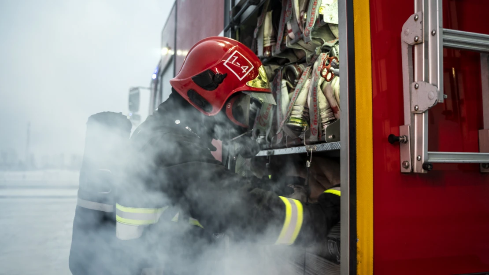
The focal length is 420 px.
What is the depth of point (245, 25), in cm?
179.7
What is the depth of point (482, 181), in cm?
91.7
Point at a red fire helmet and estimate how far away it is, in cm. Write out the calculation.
Pixel: (222, 78)
Endpoints: (182, 65), (274, 100)
Span in the image = √((274 − 182)² + (100 − 65)²) = 98 px
Physical span ≈ 29.0 cm
Depth = focal length × physical span / span in the image = 420 × 29.0 / 98 = 124.3 cm
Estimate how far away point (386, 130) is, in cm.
85.6
